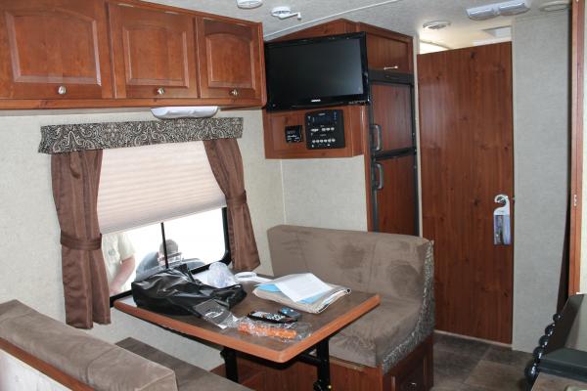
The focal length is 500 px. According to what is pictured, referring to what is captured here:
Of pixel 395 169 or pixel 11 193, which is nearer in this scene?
pixel 11 193

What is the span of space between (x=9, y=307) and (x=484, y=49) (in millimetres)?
3419

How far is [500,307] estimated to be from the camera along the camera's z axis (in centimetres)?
385

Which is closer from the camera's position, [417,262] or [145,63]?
[145,63]

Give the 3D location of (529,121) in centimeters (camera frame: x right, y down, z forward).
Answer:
(163, -51, 348)

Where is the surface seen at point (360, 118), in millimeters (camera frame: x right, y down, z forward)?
(444, -509, 3340)

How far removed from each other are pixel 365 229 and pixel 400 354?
900 millimetres

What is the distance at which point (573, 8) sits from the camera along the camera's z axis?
2.06 m

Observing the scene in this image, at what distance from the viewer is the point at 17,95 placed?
6.43 ft

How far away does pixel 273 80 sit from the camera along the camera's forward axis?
3365 millimetres

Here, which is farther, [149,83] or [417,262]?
[417,262]

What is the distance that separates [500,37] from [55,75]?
12.5 feet

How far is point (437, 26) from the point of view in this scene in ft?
11.8

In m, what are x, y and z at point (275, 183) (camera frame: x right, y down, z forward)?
(-0.14, -0.09, 3.85)

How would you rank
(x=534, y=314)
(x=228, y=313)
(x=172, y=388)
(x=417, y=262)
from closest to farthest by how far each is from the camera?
(x=172, y=388)
(x=228, y=313)
(x=417, y=262)
(x=534, y=314)

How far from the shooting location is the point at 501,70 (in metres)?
3.63

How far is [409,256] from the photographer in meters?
3.11

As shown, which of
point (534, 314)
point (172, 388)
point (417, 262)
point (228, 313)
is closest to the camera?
point (172, 388)

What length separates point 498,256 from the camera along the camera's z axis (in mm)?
3812

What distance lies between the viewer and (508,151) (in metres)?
3.67

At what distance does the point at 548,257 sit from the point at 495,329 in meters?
0.74

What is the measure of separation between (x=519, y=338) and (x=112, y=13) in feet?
11.4

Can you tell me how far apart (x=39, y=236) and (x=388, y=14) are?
7.76 feet
